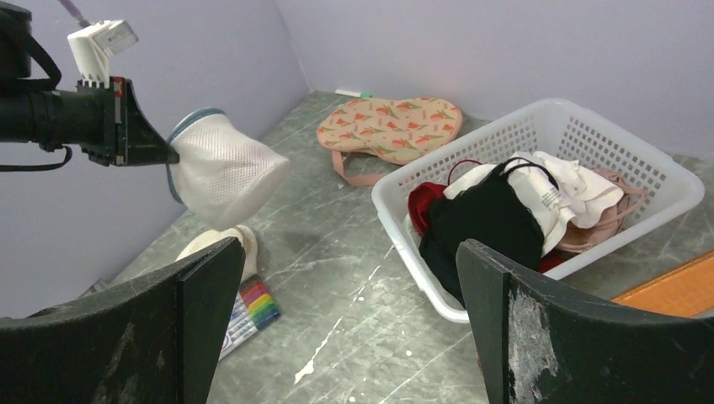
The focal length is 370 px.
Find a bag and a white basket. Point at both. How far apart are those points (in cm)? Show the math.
Bag: at (229, 172), depth ≈ 50.0 cm
White basket: at (551, 126), depth ≈ 59.1 cm
Offset in the image plane ≈ 49.7 cm
Depth offset = 59.1 - 50.0 = 9.1 cm
Total distance = √(offset in the image plane² + depth offset²) = √(49.7² + 9.1²) = 50.5 cm
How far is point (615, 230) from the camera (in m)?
0.470
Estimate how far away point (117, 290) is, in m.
0.089
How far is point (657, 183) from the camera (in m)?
0.463
